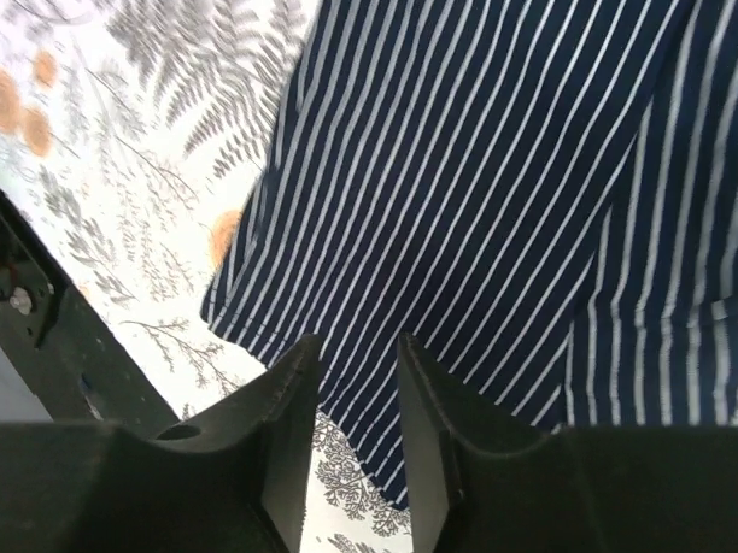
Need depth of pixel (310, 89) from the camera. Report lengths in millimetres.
around 185 millimetres
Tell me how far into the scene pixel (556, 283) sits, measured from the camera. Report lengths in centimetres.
around 15.3 centimetres
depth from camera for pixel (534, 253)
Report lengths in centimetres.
around 15.4 centimetres
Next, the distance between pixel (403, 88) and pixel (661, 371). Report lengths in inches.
around 4.9 inches
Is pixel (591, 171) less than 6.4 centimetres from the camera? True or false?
false
